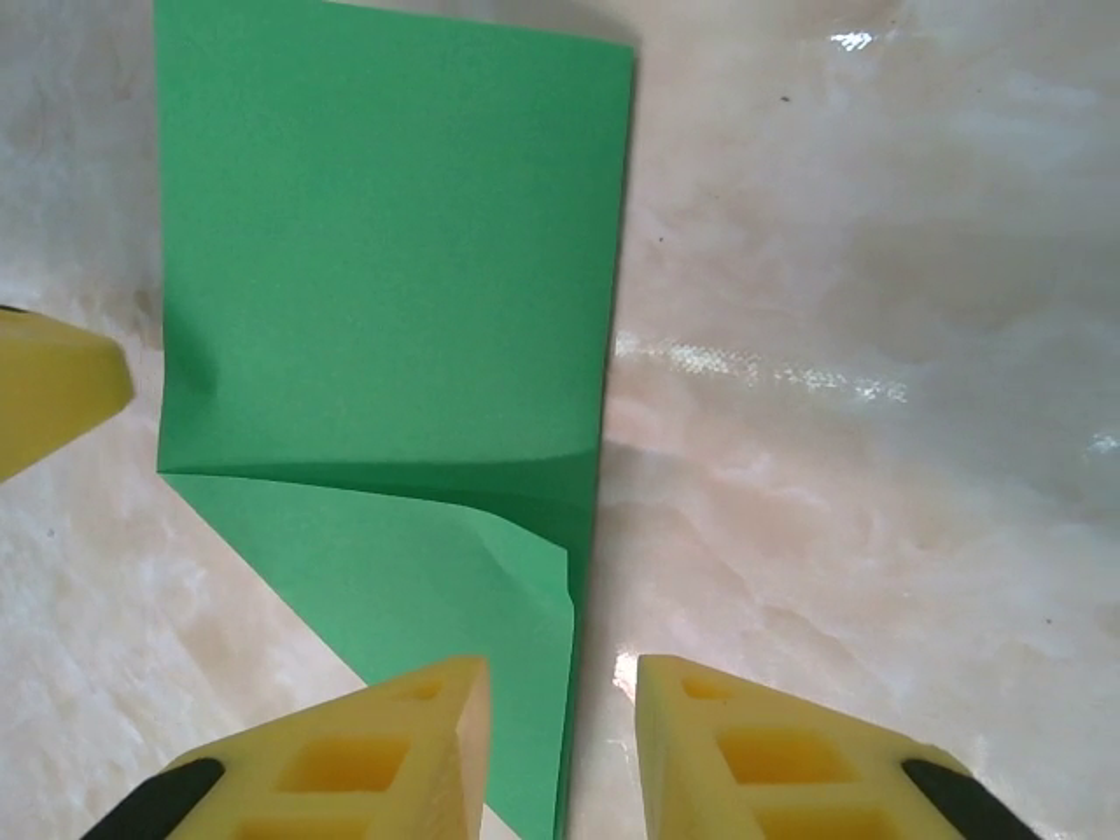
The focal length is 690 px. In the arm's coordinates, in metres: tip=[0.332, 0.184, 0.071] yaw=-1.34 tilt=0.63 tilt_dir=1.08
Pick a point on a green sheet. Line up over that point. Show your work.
Green sheet: at (394, 184)
Spot straight below the gripper: (704, 576)
Error right in the picture ≈ -0.069 m
Error up in the picture ≈ 0.088 m
Picture right, in the arm's axes = (cos(yaw), sin(yaw)) = (cos(-1.34), sin(-1.34)) = (0.229, -0.973)
Picture up, in the arm's axes = (-sin(yaw), cos(yaw)) = (0.973, 0.229)
Move = error right × picture right + error up × picture up = -0.069 × (0.229, -0.973) + 0.088 × (0.973, 0.229) = (0.070, 0.087) m
New position = tip + move = (0.332, 0.184) + (0.070, 0.087) = (0.402, 0.271) m
Length of the move = √(0.070² + 0.087²) = 0.112 m
Lined up to begin with (within 0.02 m)? 0.112 ≥ 0.02, so no
